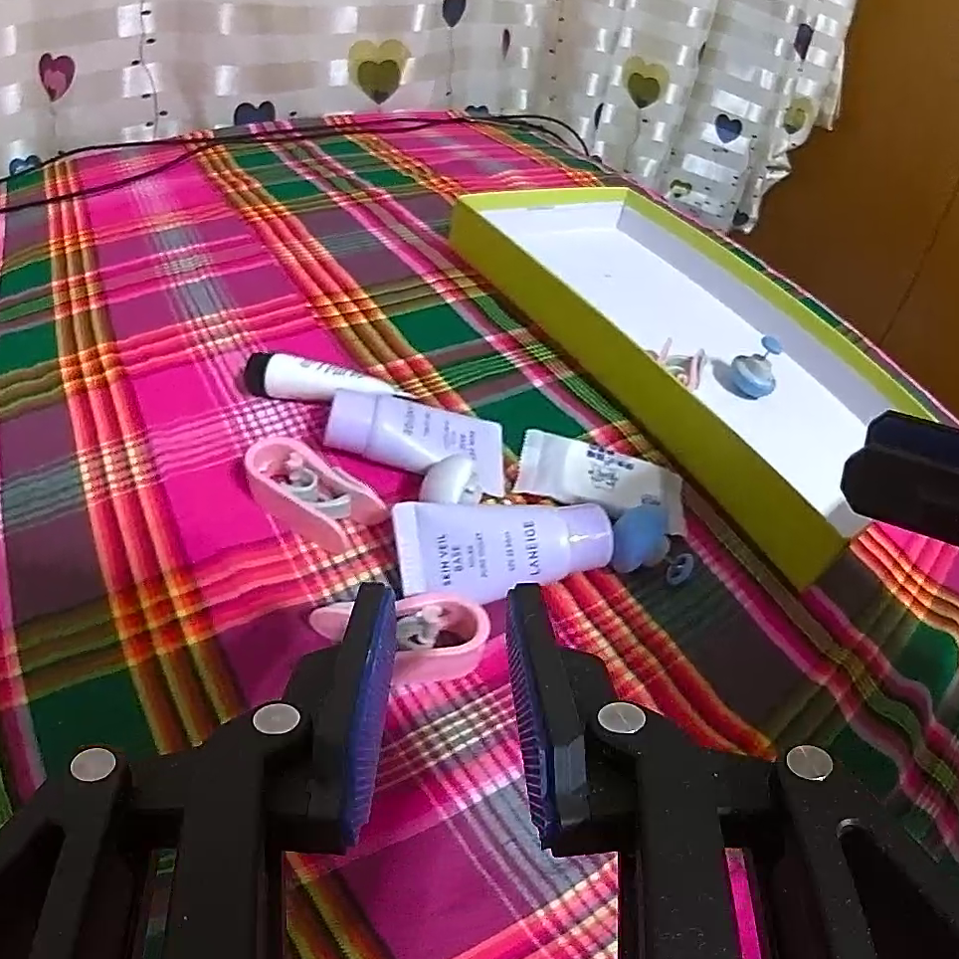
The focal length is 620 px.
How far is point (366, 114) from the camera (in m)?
0.57
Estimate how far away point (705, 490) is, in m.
0.25
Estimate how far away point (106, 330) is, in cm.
26.6
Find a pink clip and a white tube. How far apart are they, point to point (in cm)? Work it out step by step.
Pink clip: pixel (291, 479), depth: about 21.1 cm
White tube: pixel (568, 470), depth: about 23.4 cm
Gap in the image plane: about 10.1 cm
Depth gap = 23.4 - 21.1 = 2.3 cm
Total distance = sqrt(gap in the image plane^2 + depth gap^2) = sqrt(10.1^2 + 2.3^2) = 10.4 cm
